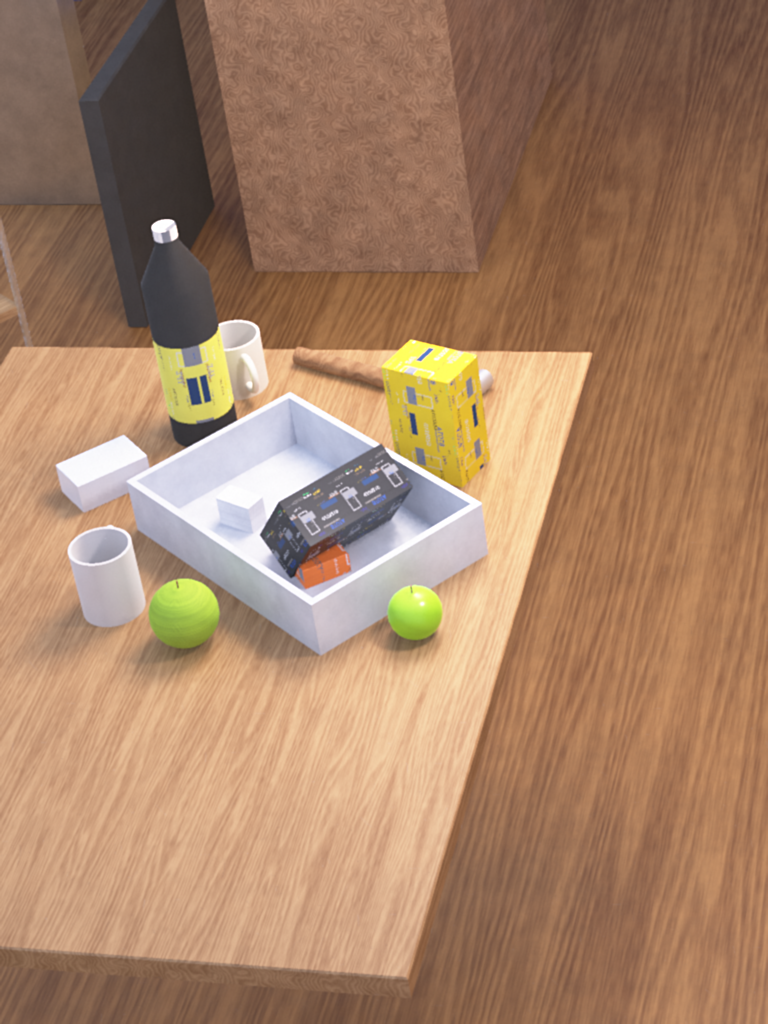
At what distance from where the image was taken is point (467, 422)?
3.139m

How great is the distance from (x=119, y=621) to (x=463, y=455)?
48.0 centimetres

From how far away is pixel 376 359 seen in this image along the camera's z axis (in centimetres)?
344.4

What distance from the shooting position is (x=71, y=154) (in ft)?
18.239

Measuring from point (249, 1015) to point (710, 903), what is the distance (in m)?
0.678

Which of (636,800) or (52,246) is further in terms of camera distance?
(52,246)

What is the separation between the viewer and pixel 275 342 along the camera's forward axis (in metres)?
5.042

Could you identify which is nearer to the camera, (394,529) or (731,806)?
(394,529)

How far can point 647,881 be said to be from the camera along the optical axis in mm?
3668

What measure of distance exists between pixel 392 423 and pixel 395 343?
181.8 cm

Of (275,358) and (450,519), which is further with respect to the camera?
(275,358)

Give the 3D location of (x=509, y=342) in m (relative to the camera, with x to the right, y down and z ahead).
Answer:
(0.245, -0.331, 4.925)

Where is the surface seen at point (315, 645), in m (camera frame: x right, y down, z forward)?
(-0.080, 0.155, 2.928)

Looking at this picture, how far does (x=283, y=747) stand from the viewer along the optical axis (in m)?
2.804

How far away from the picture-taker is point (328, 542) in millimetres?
3013

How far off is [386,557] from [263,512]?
0.857 feet

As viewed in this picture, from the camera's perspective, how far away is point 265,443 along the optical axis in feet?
10.693
